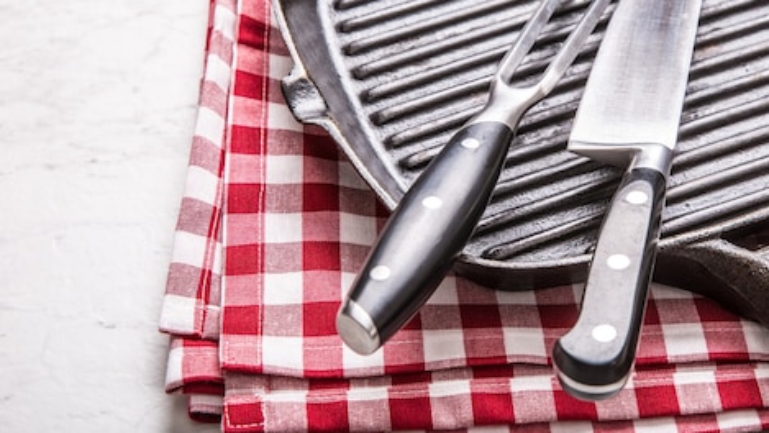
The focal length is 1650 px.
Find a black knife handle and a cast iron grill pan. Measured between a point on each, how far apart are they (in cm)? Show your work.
Black knife handle: at (423, 235), depth ≈ 62.9 cm
Cast iron grill pan: at (558, 197), depth ≈ 71.7 cm
Offset in the image plane ≈ 5.5 cm
Depth offset = 71.7 − 62.9 = 8.8 cm
Straight-line distance = √(offset in the image plane² + depth offset²) = √(5.5² + 8.8²) = 10.4 cm
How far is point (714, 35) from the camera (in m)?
0.788
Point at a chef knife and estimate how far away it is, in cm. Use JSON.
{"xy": [637, 143], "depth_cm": 68.9}
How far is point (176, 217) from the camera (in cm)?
75.0
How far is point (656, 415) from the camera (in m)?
0.690
